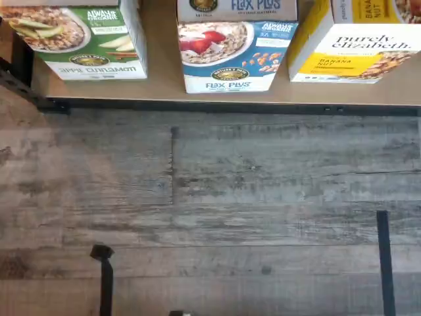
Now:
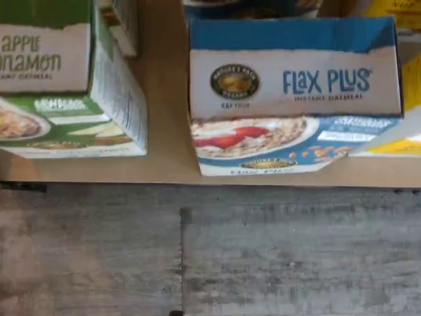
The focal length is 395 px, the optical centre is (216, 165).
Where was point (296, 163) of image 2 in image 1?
[248, 74]
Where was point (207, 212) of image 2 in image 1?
[191, 130]
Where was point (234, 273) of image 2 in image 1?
[211, 174]
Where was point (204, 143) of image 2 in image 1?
[186, 47]
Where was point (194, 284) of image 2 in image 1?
[181, 182]
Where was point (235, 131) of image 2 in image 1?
[204, 35]
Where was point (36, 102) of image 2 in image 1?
[88, 12]
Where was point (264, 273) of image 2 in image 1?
[233, 174]
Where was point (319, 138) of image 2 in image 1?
[257, 44]
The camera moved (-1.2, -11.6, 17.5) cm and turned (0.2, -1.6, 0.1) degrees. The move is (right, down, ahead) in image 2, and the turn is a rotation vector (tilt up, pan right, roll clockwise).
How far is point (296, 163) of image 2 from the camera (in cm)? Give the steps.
Match in image 1: (248, 74)
Lens distortion: small
Without the rotation = (248, 74) rotated by (-0.2, 1.6, -0.1) degrees = (259, 75)
Shift in y = 75 − 163 = -88 px
Pixels from centre = 75 − 165 = -90 px
Depth = (focal length × move down − pixels from centre × move ahead) / shift = (395 × (-11.6) − (-90) × 17.5) / (-88) = (-4582 − (-1575)) / (-88) = -3007 / (-88) = 34.2 cm
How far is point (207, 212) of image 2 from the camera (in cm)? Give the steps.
Match in image 1: (191, 130)
Lens distortion: small
Without the rotation = (191, 130) rotated by (-0.2, 1.6, -0.1) degrees = (202, 131)
Shift in y = 131 − 212 = -81 px
Pixels from centre = 131 − 165 = -34 px
Depth = (focal length × move down − pixels from centre × move ahead) / shift = (395 × (-11.6) − (-34) × 17.5) / (-81) = (-4582 − (-595)) / (-81) = -3987 / (-81) = 49.2 cm
